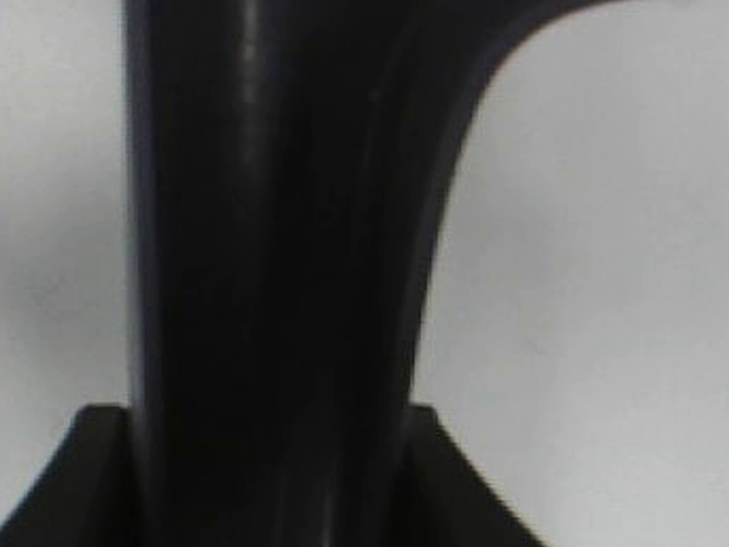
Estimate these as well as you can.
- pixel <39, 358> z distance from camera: 16.4 cm
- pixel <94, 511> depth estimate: 9.2 cm
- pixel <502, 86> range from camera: 16.5 cm
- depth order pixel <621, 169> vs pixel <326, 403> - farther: pixel <621, 169>
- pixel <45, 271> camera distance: 16.0 cm
